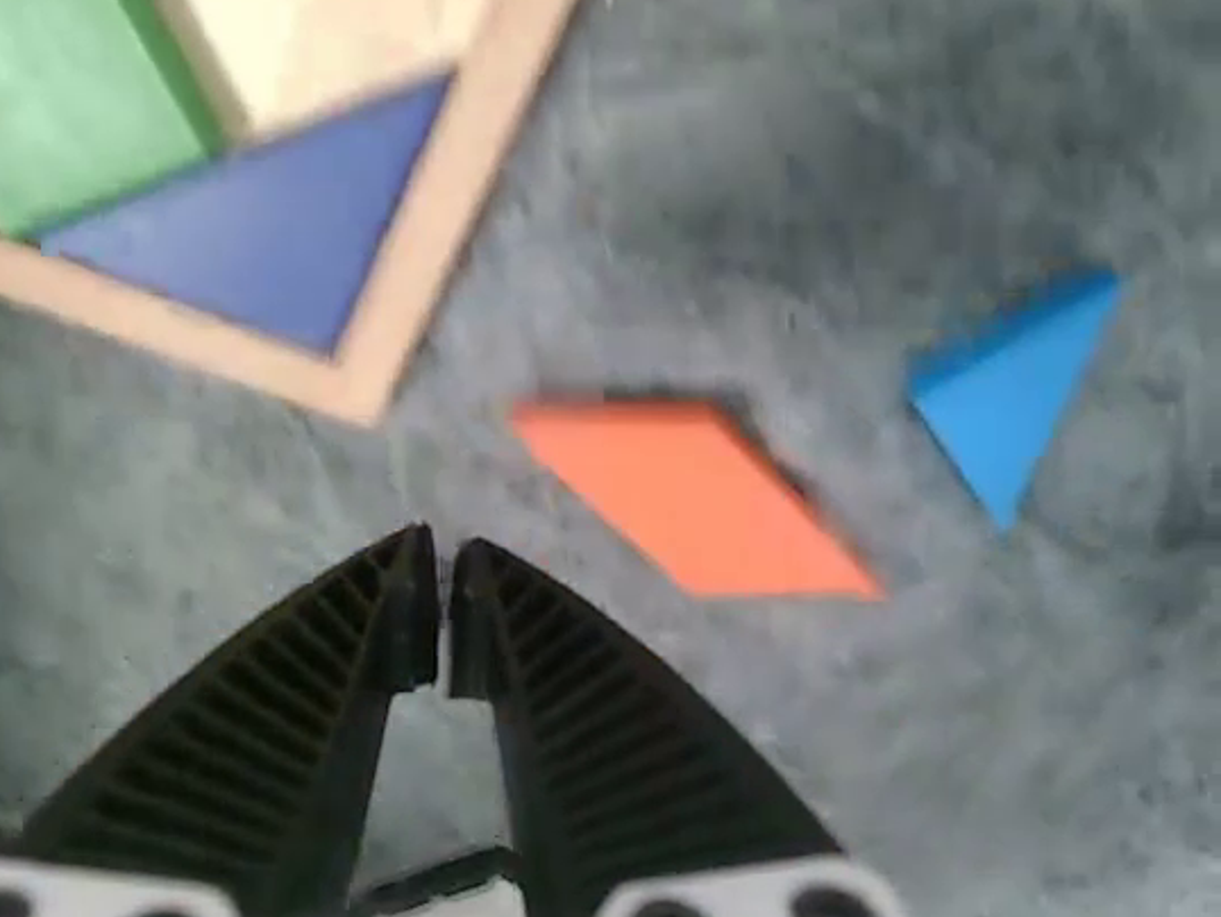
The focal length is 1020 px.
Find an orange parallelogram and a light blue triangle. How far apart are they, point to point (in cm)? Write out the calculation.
Orange parallelogram: pixel (695, 495), depth ~ 17.3 cm
Light blue triangle: pixel (1013, 391), depth ~ 16.3 cm
Gap in the image plane ~ 5.2 cm
Depth gap = 17.3 - 16.3 = 1.0 cm
Total distance = sqrt(gap in the image plane**2 + depth gap**2) = sqrt(5.2**2 + 1.0**2) = 5.3 cm
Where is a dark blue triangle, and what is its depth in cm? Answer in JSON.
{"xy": [280, 230], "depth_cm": 15.2}
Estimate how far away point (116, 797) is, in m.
0.084
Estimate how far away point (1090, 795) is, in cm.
22.0
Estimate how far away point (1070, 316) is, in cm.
15.7
